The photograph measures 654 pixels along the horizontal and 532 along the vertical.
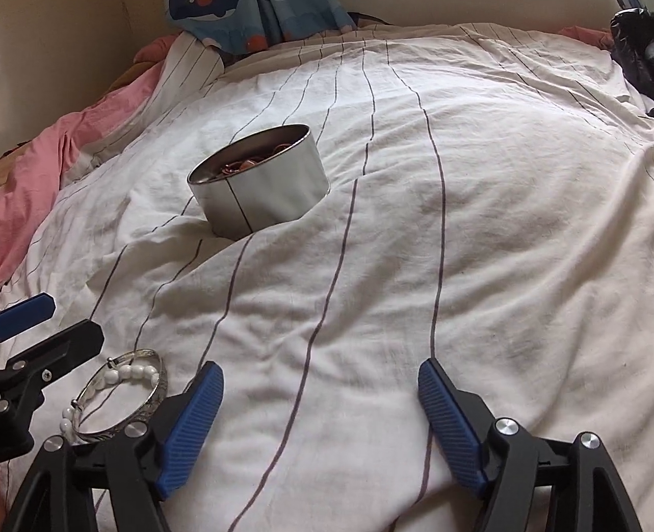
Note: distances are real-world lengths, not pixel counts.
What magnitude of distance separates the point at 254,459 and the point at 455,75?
595 mm

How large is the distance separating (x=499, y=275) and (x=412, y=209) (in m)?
0.060

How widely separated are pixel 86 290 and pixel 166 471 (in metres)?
0.176

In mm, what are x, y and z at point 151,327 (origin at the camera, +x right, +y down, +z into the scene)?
(-103, 34, 160)

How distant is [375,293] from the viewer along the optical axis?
148 millimetres

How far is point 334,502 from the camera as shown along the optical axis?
7.6cm

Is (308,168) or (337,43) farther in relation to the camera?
(337,43)

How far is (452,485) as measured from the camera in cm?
7.4

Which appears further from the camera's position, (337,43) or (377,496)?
(337,43)

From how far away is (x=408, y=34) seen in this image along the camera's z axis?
0.654 metres

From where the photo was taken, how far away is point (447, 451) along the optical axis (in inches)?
3.11

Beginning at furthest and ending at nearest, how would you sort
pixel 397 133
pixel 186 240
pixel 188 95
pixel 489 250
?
pixel 188 95 > pixel 397 133 > pixel 186 240 > pixel 489 250

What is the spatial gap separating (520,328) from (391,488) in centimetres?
8.3

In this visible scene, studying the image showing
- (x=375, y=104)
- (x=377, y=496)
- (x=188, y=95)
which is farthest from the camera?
(x=188, y=95)

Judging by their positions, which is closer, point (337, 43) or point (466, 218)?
point (466, 218)

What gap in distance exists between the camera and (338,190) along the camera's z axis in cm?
19.2

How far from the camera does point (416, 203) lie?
17.1cm

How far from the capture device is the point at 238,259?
16.6 cm

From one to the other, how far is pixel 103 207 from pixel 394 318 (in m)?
0.324

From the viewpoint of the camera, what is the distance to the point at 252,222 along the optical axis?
7.76 inches

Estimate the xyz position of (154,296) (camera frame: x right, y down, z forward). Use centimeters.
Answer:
(-10.8, 1.8, 17.6)

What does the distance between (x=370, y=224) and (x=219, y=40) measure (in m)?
0.892

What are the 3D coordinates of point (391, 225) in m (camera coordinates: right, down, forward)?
(0.035, -0.022, 0.167)
